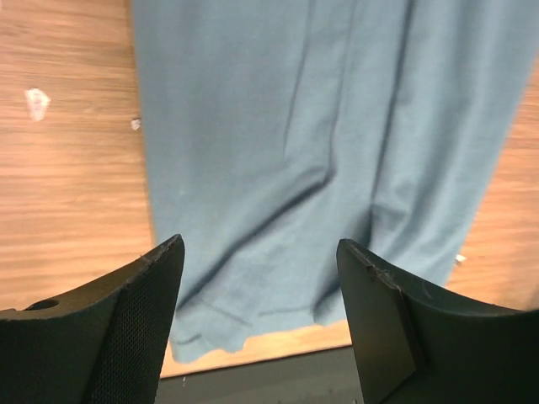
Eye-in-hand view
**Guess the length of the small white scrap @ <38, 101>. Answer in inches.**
0.6 in

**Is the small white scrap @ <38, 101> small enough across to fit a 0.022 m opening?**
Yes

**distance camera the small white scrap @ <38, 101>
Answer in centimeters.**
16.5 cm

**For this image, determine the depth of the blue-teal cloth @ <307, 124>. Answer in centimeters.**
20.9 cm

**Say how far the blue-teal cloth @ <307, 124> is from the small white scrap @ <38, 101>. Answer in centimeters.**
14.7 cm

